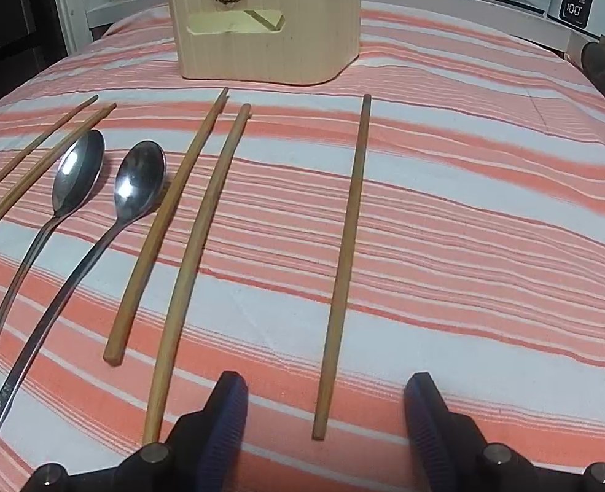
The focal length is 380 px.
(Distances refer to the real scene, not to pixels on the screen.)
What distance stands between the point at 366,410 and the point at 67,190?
0.660 feet

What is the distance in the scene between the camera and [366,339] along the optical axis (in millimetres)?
131

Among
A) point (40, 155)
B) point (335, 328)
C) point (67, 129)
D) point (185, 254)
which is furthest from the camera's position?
point (67, 129)

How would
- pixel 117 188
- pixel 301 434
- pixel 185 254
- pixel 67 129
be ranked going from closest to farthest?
pixel 301 434, pixel 185 254, pixel 117 188, pixel 67 129

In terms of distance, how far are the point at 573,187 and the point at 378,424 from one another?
0.19m

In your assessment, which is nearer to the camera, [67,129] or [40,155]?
[40,155]

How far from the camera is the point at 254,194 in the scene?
0.630 feet

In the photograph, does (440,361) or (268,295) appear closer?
(440,361)

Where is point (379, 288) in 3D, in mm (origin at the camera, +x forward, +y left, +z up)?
(147, -31, -17)

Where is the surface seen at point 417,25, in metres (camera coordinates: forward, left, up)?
(0.463, -0.160, 0.324)

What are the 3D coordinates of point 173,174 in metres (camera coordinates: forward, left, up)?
(0.210, 0.075, 0.043)

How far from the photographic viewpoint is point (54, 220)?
188mm

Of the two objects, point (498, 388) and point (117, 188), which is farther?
point (117, 188)

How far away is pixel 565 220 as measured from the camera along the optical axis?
0.17m

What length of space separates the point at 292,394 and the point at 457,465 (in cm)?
6.4

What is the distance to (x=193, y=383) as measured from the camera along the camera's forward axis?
12.1 centimetres

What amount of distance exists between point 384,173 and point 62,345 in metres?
0.18

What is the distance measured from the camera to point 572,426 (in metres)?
0.10

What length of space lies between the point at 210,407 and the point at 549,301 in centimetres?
13.9

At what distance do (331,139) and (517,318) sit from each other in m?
0.15

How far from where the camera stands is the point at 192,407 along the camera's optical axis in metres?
0.12

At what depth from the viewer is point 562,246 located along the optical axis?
158 mm

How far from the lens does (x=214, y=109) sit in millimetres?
256
